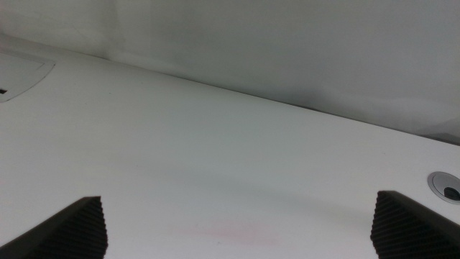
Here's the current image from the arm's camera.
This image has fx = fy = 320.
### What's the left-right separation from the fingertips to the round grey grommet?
11.3 inches to the right

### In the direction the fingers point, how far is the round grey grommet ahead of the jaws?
11.8 inches

